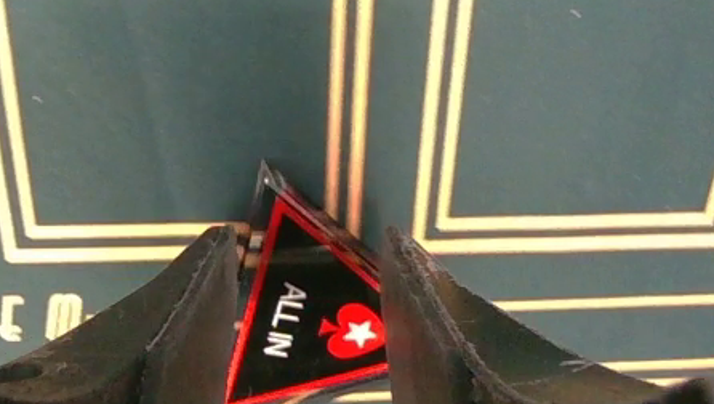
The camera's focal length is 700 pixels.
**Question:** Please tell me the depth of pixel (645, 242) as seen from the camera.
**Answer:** 0.173 m

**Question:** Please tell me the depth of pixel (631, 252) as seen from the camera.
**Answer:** 0.174 m

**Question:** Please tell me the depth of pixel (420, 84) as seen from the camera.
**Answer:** 0.146 m

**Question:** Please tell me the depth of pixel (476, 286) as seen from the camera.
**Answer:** 0.172 m

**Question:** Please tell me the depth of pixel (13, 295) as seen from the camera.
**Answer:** 0.155 m

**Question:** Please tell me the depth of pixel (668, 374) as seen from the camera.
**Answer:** 0.194 m

